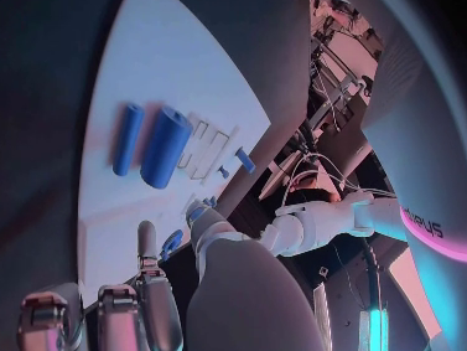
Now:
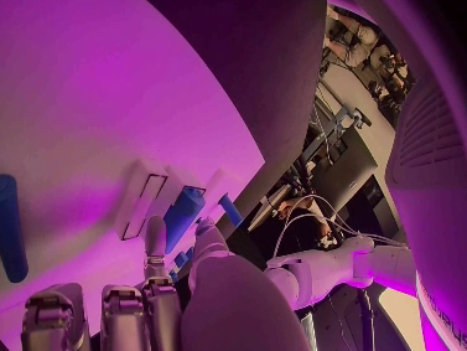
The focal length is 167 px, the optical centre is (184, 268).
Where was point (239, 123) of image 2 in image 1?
[249, 92]
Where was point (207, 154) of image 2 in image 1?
[229, 113]
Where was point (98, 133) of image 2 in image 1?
[176, 92]
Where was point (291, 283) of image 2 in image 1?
[296, 225]
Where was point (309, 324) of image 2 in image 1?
[321, 294]
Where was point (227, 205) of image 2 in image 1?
[243, 157]
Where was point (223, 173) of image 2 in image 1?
[239, 128]
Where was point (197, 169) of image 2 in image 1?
[222, 123]
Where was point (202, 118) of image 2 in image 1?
[227, 89]
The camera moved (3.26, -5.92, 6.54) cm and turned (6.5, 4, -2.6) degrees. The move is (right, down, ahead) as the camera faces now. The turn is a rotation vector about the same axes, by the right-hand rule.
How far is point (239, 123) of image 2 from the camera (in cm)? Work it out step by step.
Same point in image 1: (249, 92)
Lens distortion: too large to triangulate
Estimated depth ≈ 14.1 cm
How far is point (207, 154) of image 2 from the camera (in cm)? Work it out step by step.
Same point in image 1: (229, 113)
Lens distortion: too large to triangulate
Estimated depth ≈ 14.7 cm
